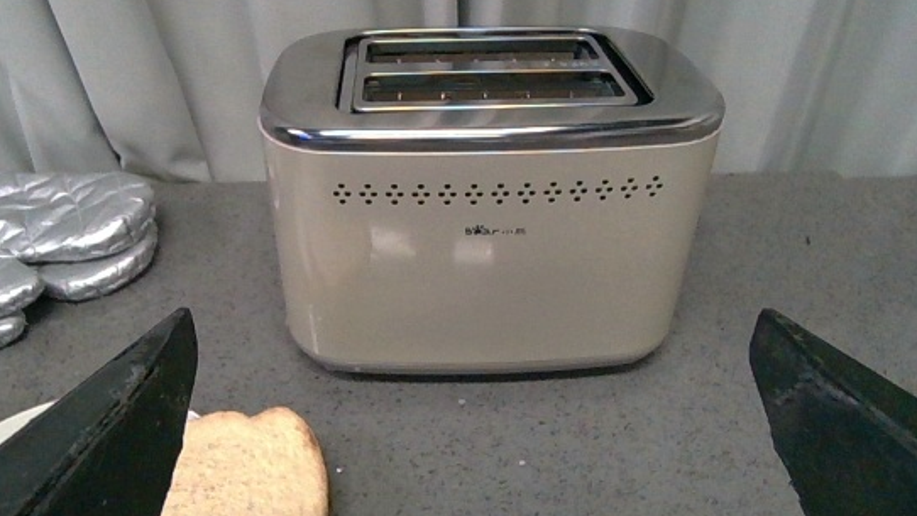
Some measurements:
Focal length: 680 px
to point at the bread how must the gripper move in left right and up down
Report lengths in m. Answer in a sentence. -> The lateral and vertical move bringing the gripper in line with the bread is 0.085 m left and 0.228 m down.
Would a 0.2 m advance of the TCP along its approach vector fall short of the bread? -> No.
If I wanted my jaws lined up with the toaster, how far would I slide sideways? Report lengths in m. Answer in a sentence. -> The left/right gap between the gripper fingers and the toaster measures 0.032 m right.
